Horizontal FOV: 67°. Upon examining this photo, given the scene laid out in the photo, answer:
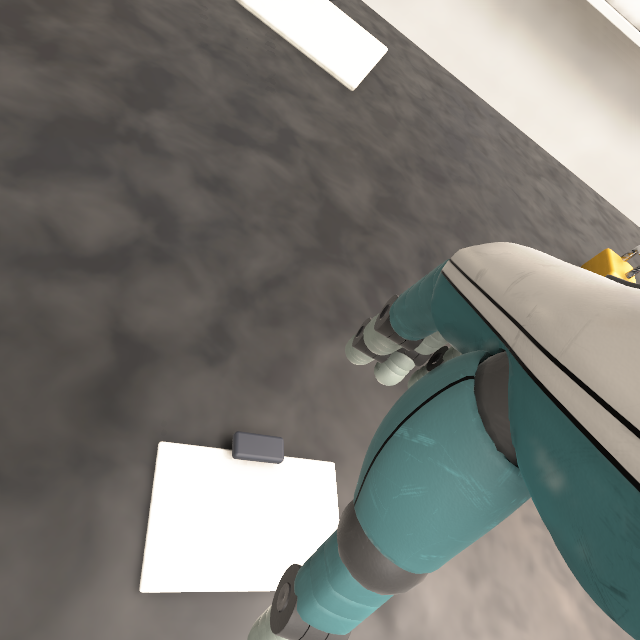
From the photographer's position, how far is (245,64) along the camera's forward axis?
1.561 feet

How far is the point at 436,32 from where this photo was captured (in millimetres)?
1221

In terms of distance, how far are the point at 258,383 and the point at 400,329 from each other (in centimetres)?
13.6

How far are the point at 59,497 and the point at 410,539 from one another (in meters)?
0.172

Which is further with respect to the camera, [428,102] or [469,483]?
[428,102]

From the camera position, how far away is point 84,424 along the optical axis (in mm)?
225

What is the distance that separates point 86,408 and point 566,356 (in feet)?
0.721

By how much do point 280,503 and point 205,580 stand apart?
51mm

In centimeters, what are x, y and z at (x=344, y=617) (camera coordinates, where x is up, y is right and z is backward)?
(-7.0, 0.6, -11.4)

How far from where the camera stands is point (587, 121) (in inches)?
48.95

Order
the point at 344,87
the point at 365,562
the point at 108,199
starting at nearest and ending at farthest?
the point at 365,562 < the point at 108,199 < the point at 344,87

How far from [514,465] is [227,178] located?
33.3 cm

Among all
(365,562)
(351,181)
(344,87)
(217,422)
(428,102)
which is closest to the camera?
(365,562)

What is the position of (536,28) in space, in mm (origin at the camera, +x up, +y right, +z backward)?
(696, 517, -1151)

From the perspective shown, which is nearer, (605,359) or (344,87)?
(605,359)

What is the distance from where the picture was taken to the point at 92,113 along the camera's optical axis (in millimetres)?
336

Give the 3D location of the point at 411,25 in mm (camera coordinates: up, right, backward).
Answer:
(750, 233, -1229)

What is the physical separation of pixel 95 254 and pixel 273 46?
1.211 feet

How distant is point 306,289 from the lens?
0.348 m

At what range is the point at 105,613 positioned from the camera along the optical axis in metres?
0.192

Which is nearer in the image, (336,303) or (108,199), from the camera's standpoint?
(108,199)

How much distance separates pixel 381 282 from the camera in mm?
396

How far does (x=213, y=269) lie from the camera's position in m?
0.314
